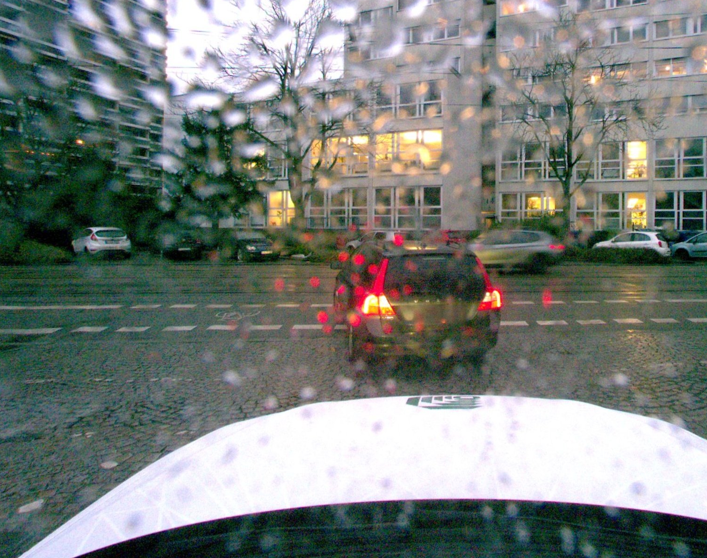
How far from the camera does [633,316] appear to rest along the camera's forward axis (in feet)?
25.3

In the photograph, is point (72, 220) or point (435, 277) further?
point (72, 220)

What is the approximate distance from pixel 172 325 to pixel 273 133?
29.3 meters

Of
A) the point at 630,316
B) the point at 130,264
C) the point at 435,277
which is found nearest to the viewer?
the point at 435,277

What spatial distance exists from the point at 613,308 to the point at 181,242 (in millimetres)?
18590

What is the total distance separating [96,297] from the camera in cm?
1151

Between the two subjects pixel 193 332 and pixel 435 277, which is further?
pixel 193 332

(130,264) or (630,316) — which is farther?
(130,264)

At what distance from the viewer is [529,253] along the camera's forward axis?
1448 cm

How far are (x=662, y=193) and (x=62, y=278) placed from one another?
33.5 meters

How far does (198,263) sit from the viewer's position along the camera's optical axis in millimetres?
20602

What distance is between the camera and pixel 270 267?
18.3 meters

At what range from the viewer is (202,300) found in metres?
10.7

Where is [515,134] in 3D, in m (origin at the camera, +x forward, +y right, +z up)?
(31.98, 12.34, 10.79)

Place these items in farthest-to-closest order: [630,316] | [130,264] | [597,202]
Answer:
[597,202]
[130,264]
[630,316]

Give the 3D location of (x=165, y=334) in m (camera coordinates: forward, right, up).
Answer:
(8.03, -2.86, -0.81)

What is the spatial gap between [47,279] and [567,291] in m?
14.5

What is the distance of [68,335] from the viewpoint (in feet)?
27.2

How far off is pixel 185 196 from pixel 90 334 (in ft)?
65.9

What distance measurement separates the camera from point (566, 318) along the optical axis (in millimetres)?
7893

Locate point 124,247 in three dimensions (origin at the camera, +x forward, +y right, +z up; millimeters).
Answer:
(22886, -10066, 1556)

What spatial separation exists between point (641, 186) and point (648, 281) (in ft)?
71.9

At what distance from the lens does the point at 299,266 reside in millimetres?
19042
